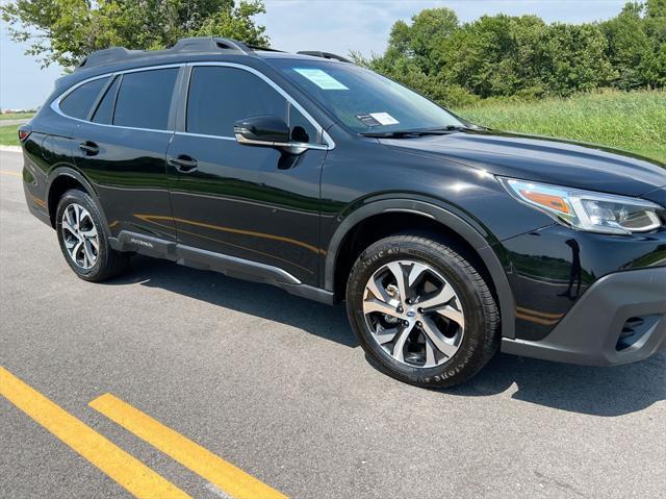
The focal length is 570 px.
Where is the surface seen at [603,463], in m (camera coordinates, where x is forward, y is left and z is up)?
(2.36, -1.13, -0.89)

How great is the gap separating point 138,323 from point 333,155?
1.92 metres

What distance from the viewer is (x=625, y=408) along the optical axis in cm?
276

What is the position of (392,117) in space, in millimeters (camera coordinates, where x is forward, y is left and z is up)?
(3547, -375, 829)

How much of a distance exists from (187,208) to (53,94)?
7.32ft

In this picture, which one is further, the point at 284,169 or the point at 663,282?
the point at 284,169

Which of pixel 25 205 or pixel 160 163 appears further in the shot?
pixel 25 205

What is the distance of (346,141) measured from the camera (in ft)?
9.98

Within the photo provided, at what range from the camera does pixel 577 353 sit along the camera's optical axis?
8.25ft

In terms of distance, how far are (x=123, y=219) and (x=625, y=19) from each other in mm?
82521

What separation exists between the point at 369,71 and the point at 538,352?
266 centimetres

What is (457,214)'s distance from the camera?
2.64m

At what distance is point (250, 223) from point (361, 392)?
1200mm

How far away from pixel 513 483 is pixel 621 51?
3044 inches

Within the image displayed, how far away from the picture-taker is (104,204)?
4.36m

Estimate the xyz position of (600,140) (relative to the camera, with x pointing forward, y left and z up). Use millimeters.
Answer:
(12305, -5833, 2378)

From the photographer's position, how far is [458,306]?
9.04 feet

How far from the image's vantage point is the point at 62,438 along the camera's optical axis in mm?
2615

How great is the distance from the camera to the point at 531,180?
251 centimetres

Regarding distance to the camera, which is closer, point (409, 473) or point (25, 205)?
point (409, 473)

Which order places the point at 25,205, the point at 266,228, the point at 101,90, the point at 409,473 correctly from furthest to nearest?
the point at 25,205 → the point at 101,90 → the point at 266,228 → the point at 409,473

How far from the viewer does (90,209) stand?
452 centimetres

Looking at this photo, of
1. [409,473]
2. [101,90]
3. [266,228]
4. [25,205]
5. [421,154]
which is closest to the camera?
[409,473]
